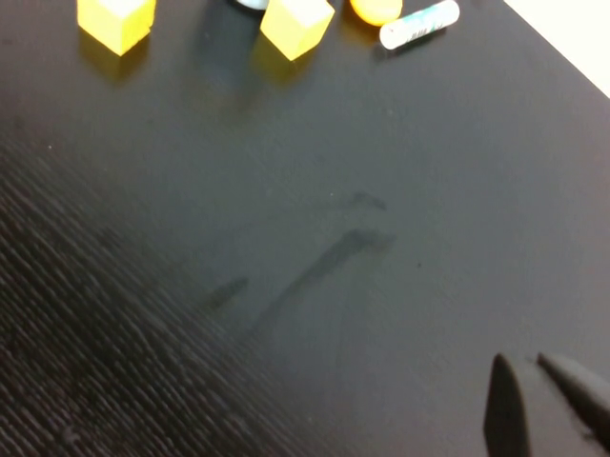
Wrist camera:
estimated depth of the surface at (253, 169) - 37 cm.
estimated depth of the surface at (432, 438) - 34 cm.
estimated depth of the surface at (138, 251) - 32 cm.
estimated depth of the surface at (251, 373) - 31 cm.
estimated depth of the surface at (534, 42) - 53 cm.
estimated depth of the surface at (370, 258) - 37 cm.
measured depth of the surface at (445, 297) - 38 cm.
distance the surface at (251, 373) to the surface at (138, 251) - 9 cm.
